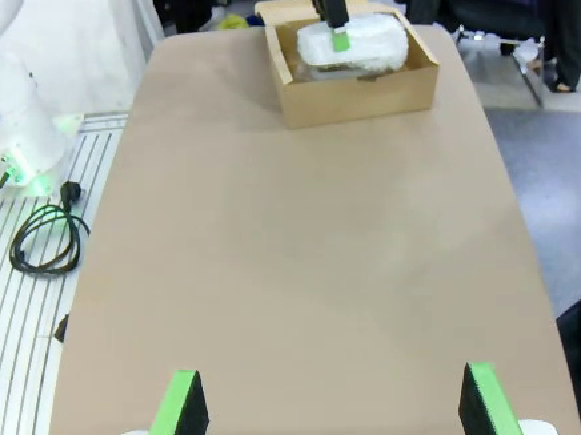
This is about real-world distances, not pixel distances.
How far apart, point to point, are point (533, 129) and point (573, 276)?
About 0.789 m
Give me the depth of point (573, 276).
About 1.559 m
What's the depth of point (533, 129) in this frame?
About 2.032 m
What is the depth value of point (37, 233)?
About 0.817 m
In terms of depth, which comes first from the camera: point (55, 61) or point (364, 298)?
Point (364, 298)
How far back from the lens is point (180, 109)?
About 0.793 m
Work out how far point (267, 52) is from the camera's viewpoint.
About 0.883 m
